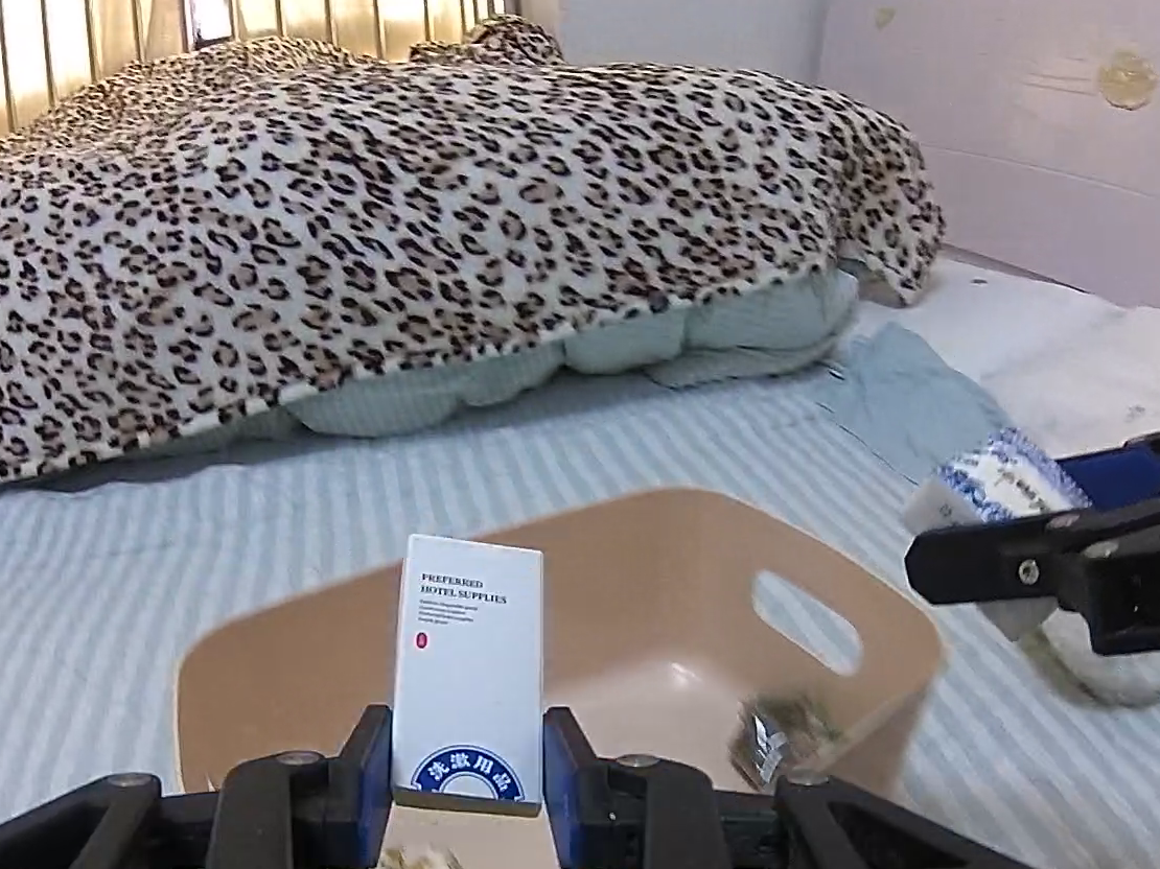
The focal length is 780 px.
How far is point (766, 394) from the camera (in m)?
0.816
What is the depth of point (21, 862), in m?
0.076
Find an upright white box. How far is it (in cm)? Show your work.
Position in the image: (469, 671)
Endpoints: (395, 674), (544, 675)
Apparent size = sqrt((544 - 395)^2 + (675 - 674)^2) = 149 px
True size: about 2.9 cm
Distance = focal length * true size / apparent size = 780 * 2.9 / 149 = 15.2 cm
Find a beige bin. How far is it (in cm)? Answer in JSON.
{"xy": [679, 576], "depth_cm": 43.3}
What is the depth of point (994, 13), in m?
0.810
